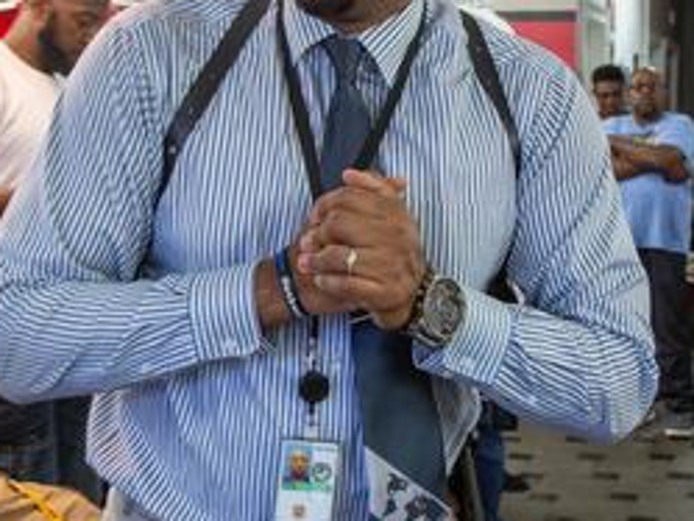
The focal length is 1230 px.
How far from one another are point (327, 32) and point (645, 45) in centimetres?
1104

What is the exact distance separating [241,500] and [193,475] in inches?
2.3

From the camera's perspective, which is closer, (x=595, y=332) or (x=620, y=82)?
(x=595, y=332)

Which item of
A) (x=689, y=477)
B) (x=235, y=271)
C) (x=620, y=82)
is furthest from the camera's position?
(x=620, y=82)

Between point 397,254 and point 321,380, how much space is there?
17 centimetres

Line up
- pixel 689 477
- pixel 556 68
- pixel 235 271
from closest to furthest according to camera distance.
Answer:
pixel 235 271, pixel 556 68, pixel 689 477

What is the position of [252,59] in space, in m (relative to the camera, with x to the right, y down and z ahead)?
(-0.10, -0.20, 1.24)

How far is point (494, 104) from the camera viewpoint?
4.23ft

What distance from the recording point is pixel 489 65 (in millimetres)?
1313

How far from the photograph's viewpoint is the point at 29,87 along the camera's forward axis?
122 inches

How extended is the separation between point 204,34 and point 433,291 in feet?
1.18

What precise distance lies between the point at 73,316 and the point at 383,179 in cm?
31

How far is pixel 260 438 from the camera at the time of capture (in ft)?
3.85

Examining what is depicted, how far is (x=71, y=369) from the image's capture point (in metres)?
1.14

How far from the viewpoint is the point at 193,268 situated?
1.22m

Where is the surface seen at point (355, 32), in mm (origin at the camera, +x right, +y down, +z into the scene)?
(9, -237, 1264)

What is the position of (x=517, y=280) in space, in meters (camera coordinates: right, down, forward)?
(0.19, 0.02, 1.35)

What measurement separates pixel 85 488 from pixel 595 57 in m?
6.39

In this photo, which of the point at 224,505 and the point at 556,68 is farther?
the point at 556,68

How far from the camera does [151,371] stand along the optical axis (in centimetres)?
113

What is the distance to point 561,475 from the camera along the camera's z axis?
5305mm

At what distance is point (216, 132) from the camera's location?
3.94ft
